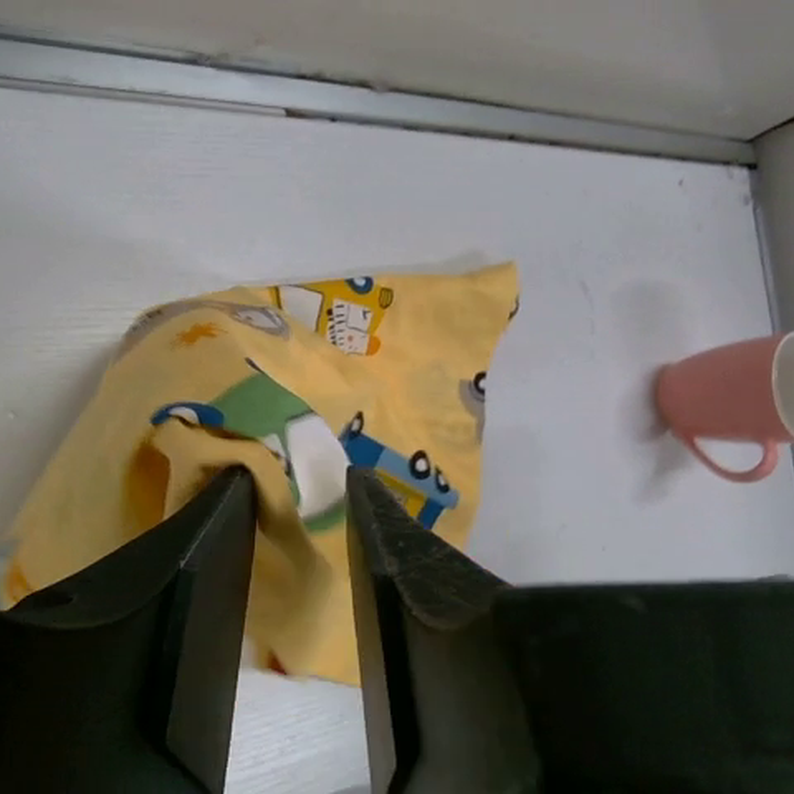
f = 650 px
- Along the direction of approach, how far does the pink cup lie ahead of the tips?
- In the gripper's forward direction, the gap from the tips to the pink cup measures 21 cm.
- sideways move needed to align with the cloth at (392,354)?
- Seen from the wrist camera, the cloth is offset from the fingertips by 5 cm right.
- How big is the sideways gap from the hand to the pink cup, and which way?
- The lateral offset of the pink cup from the gripper fingertips is 32 cm right.
